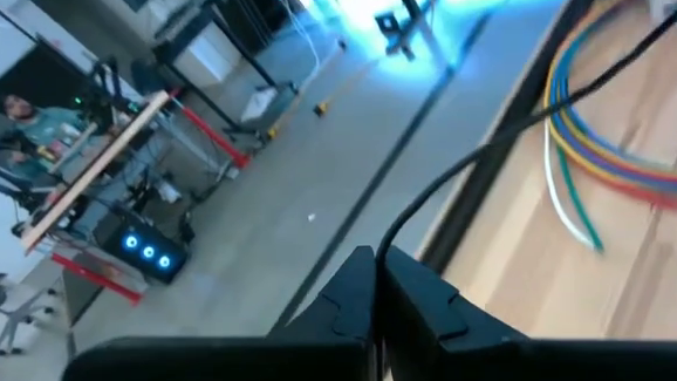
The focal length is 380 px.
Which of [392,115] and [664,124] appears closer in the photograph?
[664,124]

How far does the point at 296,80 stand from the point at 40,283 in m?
2.935

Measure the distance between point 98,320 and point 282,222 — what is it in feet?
5.659

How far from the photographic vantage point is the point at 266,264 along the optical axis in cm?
196.0

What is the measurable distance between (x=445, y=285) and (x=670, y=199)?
32.0 centimetres

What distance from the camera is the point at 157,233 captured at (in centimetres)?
241.6

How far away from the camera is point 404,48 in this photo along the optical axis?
2.602 m

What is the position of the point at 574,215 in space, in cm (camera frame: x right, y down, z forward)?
(20.6, 2.2, 32.8)

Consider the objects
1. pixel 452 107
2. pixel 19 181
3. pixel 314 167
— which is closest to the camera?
pixel 452 107

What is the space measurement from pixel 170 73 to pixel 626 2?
123.52 inches

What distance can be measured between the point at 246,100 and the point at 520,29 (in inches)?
91.07

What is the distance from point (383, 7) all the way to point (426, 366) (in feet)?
11.157

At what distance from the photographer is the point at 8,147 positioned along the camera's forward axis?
2471mm

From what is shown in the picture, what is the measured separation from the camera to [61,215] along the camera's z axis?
7.232 ft

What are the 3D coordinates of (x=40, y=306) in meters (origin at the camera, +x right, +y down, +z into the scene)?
(-2.563, 0.997, 3.191)

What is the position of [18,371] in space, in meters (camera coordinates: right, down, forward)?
(-2.492, 1.402, 2.878)

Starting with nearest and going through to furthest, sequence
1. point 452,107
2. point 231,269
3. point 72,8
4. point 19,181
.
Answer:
point 452,107, point 231,269, point 19,181, point 72,8

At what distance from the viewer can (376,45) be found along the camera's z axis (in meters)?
2.877

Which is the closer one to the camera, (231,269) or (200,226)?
(231,269)

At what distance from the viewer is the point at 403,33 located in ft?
8.854

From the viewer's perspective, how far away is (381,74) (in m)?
2.556

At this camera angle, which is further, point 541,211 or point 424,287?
point 541,211

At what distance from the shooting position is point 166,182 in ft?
10.292
